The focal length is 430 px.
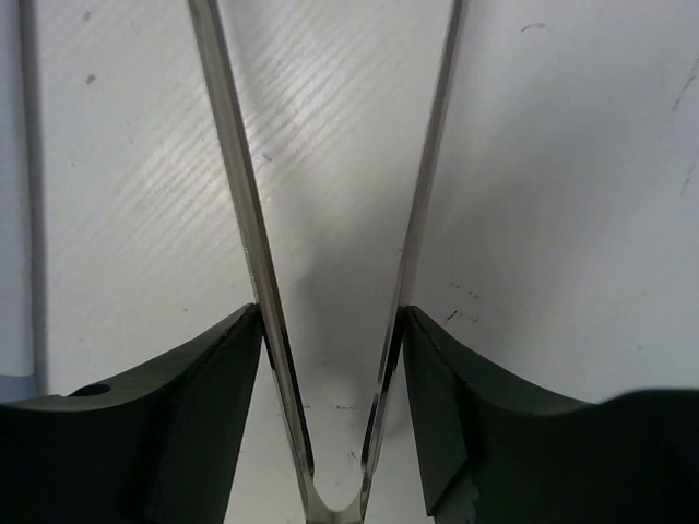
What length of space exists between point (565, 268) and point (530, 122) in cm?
6.2

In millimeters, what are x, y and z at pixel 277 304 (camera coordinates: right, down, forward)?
(-31, 15, 184)

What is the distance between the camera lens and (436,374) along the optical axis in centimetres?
9.6

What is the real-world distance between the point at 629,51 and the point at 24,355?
279 mm

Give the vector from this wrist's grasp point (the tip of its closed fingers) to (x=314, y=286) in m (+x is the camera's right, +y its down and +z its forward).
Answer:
(-0.009, -0.009, 0.033)

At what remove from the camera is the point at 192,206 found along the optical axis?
17.4cm

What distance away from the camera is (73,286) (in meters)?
0.181

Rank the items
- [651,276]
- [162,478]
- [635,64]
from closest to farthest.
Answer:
[162,478]
[635,64]
[651,276]

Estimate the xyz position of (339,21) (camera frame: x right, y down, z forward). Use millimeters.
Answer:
(-4, -92, 158)

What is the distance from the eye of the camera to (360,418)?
0.198 metres

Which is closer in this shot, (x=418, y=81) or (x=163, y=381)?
(x=163, y=381)

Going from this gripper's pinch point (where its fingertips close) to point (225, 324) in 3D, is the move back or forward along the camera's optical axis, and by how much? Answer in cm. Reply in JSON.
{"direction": "back", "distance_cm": 2.7}

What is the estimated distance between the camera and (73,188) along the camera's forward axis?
0.171 meters

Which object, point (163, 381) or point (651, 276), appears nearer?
point (163, 381)

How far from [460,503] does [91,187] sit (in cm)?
17.4

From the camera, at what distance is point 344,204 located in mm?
174

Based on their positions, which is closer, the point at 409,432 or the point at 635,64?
the point at 635,64

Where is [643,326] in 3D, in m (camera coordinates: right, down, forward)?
(0.130, 0.026, 0.188)

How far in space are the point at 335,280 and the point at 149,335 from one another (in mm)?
86

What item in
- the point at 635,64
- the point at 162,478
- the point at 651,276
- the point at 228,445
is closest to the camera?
the point at 162,478

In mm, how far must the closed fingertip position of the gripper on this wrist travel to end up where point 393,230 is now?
49

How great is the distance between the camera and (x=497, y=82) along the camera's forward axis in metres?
0.163

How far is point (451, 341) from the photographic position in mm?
109

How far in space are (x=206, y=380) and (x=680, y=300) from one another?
198 mm

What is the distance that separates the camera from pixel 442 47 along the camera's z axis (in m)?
0.160

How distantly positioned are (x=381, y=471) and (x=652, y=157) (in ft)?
0.594

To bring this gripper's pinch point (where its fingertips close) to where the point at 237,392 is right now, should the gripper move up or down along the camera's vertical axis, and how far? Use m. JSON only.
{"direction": "down", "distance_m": 0.018}
